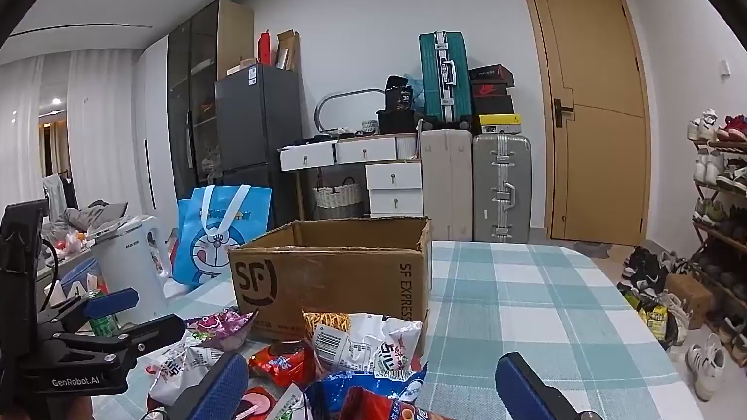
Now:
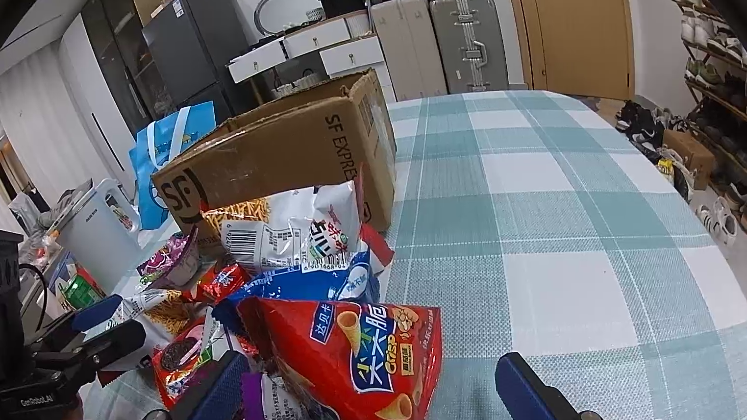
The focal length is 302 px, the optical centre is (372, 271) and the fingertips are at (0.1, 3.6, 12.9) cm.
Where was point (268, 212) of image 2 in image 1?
[350, 326]
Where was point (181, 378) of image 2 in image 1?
out of view
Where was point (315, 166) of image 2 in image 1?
[380, 297]
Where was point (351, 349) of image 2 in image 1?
out of view
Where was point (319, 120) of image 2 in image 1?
[395, 264]
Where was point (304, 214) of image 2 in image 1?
[375, 335]
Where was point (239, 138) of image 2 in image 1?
[327, 255]
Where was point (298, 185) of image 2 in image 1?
[370, 311]
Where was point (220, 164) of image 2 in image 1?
[301, 269]
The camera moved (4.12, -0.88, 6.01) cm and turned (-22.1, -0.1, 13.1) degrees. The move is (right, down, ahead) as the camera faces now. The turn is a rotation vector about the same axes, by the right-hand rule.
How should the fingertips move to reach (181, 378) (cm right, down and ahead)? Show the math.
In image 1: out of view, so can't triangulate
Estimated depth ≈ 14.3 cm
Right of the camera ≈ -11.2 cm
Down from the camera ≈ 6.3 cm
Offset = (right, down, depth) - fingertips = (-11.2, 6.3, 14.3) - (0.1, 3.6, 12.9) = (-11.3, 2.7, 1.4) cm
Between the fingers? no
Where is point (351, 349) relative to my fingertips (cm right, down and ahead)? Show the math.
In image 1: out of view, so can't triangulate
Estimated depth ≈ 11.4 cm
Right of the camera = (x - centre x) × depth / focal length = (351 - 372) × 11.4 / 302 = -0.8 cm
Down from the camera = (y - centre y) × depth / focal length = (349 - 271) × 11.4 / 302 = 2.9 cm
Offset = (right, down, depth) - fingertips = (-0.8, 2.9, 11.4) - (0.1, 3.6, 12.9) = (-0.9, -0.7, -1.5) cm
Between the fingers? maybe
